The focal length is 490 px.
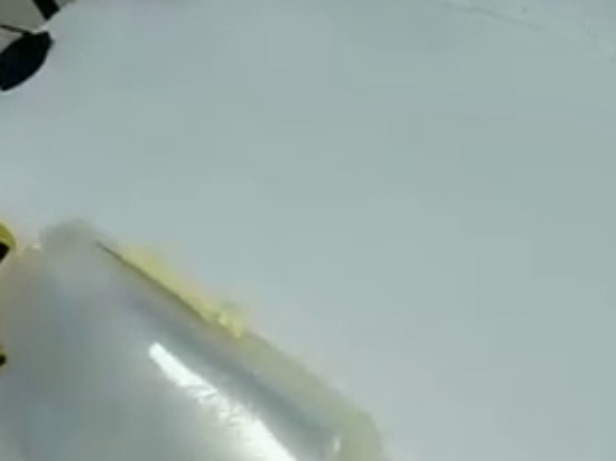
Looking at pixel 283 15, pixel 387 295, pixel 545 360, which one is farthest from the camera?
pixel 283 15

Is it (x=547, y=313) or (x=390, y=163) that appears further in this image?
(x=390, y=163)

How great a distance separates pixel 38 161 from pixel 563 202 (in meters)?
0.38

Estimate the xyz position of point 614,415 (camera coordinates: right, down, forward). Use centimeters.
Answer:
(14.1, 7.4, 17.7)

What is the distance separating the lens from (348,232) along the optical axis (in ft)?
0.84

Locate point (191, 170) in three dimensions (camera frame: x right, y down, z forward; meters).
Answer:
(-0.074, -0.040, 0.308)

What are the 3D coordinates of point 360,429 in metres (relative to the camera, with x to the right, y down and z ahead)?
(0.023, 0.081, 0.190)

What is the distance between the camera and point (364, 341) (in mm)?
219

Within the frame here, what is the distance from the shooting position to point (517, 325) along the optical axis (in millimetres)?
212

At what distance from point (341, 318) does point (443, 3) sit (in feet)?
1.04

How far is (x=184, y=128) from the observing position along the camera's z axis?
337 mm

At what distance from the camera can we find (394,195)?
26.8 centimetres

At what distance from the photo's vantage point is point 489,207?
254 millimetres

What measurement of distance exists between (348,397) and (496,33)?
312mm

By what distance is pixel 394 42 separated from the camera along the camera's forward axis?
0.36 metres

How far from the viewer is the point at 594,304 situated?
211 millimetres

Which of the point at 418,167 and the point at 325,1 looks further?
the point at 325,1

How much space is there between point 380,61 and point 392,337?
21.8cm

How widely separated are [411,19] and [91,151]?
0.914ft

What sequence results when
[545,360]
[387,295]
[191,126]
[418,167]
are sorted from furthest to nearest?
[191,126], [418,167], [387,295], [545,360]

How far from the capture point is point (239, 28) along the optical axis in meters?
0.41

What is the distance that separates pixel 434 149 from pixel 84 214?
0.23 m

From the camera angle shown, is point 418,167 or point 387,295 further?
point 418,167
